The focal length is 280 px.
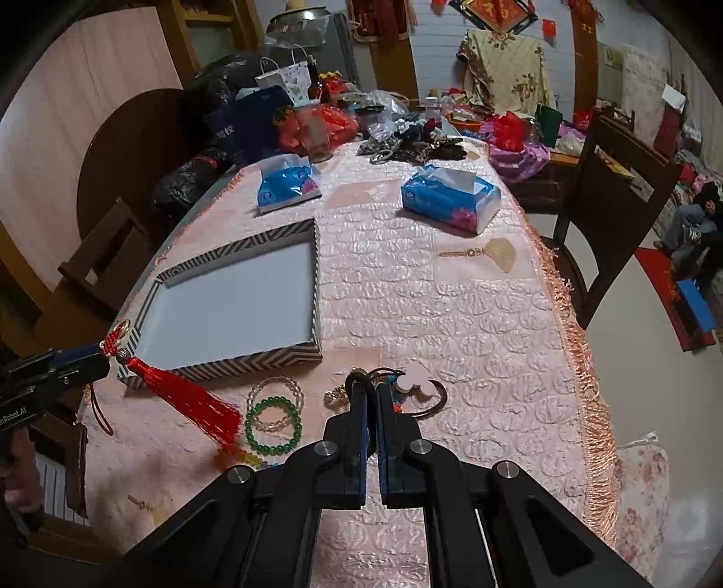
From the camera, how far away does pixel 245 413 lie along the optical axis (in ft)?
0.878

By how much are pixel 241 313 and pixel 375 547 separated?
0.321m

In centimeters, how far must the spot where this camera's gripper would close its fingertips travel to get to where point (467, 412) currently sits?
14.4

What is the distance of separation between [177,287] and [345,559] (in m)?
0.499

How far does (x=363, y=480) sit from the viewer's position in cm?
7.1

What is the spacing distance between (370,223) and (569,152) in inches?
73.80

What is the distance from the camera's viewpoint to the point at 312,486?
0.064 m

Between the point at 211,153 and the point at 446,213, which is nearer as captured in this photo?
the point at 446,213

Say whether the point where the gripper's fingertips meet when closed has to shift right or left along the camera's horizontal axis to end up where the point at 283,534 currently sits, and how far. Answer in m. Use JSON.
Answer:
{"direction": "left", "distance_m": 0.019}

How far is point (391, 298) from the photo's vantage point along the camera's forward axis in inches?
12.81

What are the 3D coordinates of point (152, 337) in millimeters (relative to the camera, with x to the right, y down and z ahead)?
(-353, 27, 370)

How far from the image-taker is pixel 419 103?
2000mm

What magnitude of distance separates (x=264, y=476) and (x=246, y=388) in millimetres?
242

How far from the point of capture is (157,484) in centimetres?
22.3

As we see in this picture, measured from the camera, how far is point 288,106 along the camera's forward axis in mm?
679

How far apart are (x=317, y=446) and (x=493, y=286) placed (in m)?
0.295

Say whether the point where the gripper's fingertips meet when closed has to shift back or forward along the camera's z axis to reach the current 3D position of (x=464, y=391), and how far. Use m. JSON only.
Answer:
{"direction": "forward", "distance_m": 0.114}

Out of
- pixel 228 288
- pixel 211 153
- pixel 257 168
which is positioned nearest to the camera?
pixel 228 288

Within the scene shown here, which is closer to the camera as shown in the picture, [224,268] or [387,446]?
[387,446]

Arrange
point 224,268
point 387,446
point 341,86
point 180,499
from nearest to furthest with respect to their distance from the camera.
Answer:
point 387,446
point 180,499
point 224,268
point 341,86

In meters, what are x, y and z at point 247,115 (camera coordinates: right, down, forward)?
(-0.375, -0.668, 0.661)

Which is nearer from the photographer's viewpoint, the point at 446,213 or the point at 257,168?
the point at 446,213

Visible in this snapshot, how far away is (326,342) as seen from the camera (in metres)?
0.305

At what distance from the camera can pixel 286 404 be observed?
266mm

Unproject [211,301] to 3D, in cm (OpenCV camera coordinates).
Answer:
(-23.5, -3.1, 38.5)

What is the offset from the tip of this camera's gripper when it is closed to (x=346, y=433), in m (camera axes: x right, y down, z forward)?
(-0.007, 0.002, -0.040)

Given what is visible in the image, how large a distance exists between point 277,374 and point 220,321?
13.6 cm
